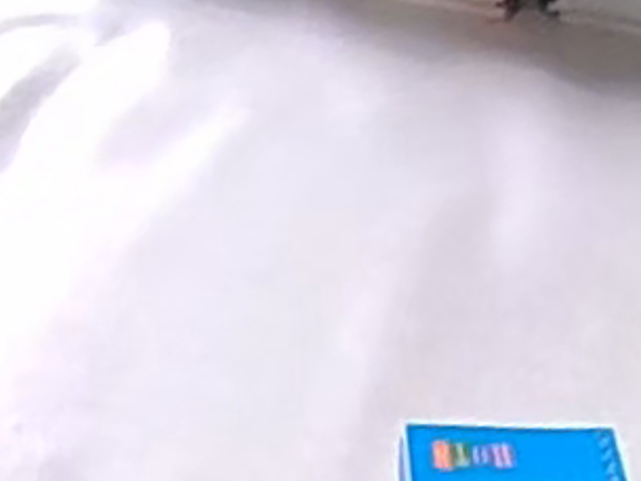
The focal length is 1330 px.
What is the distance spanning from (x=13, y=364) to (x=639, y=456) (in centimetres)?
26.0

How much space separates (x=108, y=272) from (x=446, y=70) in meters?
0.239

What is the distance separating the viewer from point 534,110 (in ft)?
2.337

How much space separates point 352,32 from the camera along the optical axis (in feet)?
2.481

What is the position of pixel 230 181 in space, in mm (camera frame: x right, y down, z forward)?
(-44, -29, 651)

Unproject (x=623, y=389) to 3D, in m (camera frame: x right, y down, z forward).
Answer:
(0.130, 0.064, 0.575)

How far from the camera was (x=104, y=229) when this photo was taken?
61.3 centimetres

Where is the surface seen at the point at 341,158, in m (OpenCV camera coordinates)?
(0.011, -0.041, 0.671)

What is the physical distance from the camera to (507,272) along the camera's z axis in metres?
0.619

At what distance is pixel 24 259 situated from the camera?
59.1 centimetres

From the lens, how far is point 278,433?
53.6 centimetres

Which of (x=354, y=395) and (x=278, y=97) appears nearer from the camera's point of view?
(x=354, y=395)

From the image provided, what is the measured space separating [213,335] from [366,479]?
0.324 feet

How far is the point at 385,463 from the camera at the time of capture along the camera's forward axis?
525mm

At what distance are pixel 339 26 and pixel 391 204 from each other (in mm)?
158

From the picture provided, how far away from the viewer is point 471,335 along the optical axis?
589 millimetres

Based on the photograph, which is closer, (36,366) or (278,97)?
(36,366)

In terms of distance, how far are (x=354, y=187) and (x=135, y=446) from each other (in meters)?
0.188

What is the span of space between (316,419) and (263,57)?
0.256m

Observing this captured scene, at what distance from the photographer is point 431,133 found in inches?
27.13
